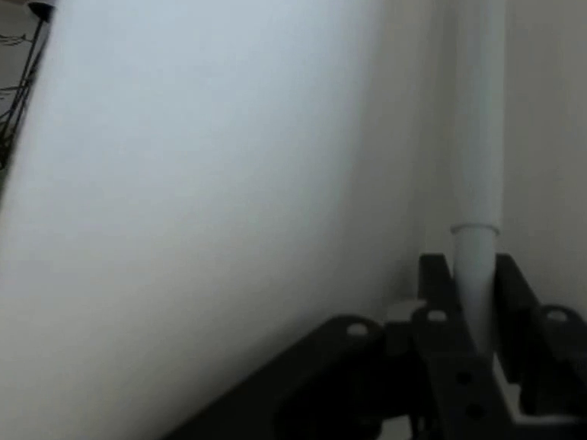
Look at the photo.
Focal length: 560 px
For the spot at pixel [487, 305] and the spot at pixel [342, 334], which is farther from the camera?
The spot at pixel [487, 305], it's more distant.
Which lies at a shorter distance from the camera: the spot at pixel [397, 326] or the spot at pixel [534, 274]?
The spot at pixel [397, 326] is in front.
Camera distance of the spot at pixel [340, 324]?
The spot at pixel [340, 324] sits about 12.0cm away.
I'm checking: the spot at pixel [489, 322] further than 20cm from the camera? Reply YES or NO.
NO
The spot at pixel [339, 352] is how far from the camera?
Looks like 11.0cm.
